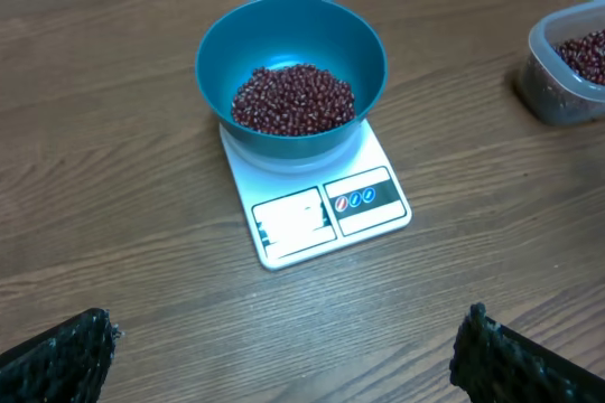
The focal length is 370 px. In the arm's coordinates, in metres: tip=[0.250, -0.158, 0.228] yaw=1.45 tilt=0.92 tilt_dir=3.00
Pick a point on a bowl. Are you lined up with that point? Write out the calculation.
Bowl: pixel (369, 56)
Spot straight below the gripper: (283, 368)
Gap right in the image ≈ 0.077 m
Gap up in the image ≈ 0.265 m
Image right, in the arm's axes = (cos(yaw), sin(yaw)) = (cos(1.45), sin(1.45)) = (0.121, 0.993)
Image up, in the arm's axes = (-sin(yaw), cos(yaw)) = (-0.993, 0.121)
Move = gap right · image right + gap up · image up = 0.077 · (0.121, 0.993) + 0.265 · (-0.993, 0.121) = (-0.254, 0.109) m
Goal = tip + move = (0.250, -0.158) + (-0.254, 0.109) = (-0.004, -0.049) m
Distance to move = √((-0.254)² + 0.109²) = 0.276 m
Lined up (within 0.02 m)? 0.276 ≥ 0.02, so no
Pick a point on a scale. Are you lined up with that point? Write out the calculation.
Scale: pixel (318, 213)
Spot straight below the gripper: (283, 368)
Gap right in the image ≈ 0.032 m
Gap up in the image ≈ 0.135 m
Image right, in the arm's axes = (cos(yaw), sin(yaw)) = (cos(1.45), sin(1.45)) = (0.121, 0.993)
Image up, in the arm's axes = (-sin(yaw), cos(yaw)) = (-0.993, 0.121)
Move = gap right · image right + gap up · image up = 0.032 · (0.121, 0.993) + 0.135 · (-0.993, 0.121) = (-0.130, 0.048) m
Goal = tip + move = (0.250, -0.158) + (-0.130, 0.048) = (0.120, -0.110) m
Distance to move = √((-0.130)² + 0.048²) = 0.139 m
Lined up (within 0.02 m)? 0.139 ≥ 0.02, so no
